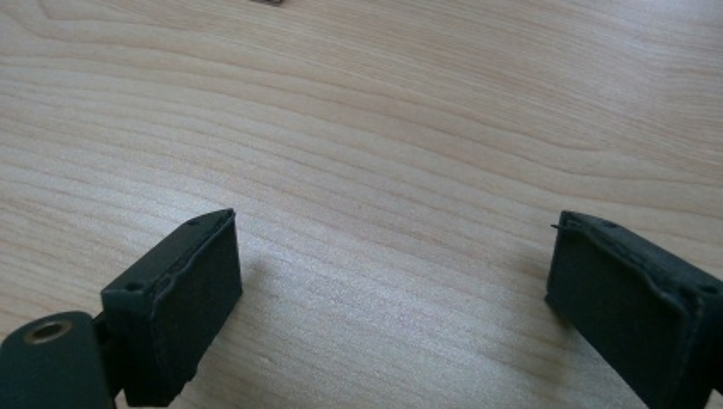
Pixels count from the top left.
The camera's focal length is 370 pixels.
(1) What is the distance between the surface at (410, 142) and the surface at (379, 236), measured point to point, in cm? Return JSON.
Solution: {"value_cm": 3.5}
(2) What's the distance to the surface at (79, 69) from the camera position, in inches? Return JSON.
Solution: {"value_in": 5.5}
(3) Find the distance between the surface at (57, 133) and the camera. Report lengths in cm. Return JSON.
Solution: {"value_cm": 12.7}
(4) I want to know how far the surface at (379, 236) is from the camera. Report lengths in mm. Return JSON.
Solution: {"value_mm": 110}
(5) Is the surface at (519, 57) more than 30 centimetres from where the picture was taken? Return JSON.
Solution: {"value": false}
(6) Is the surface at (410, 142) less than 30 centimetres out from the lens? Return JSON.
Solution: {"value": true}
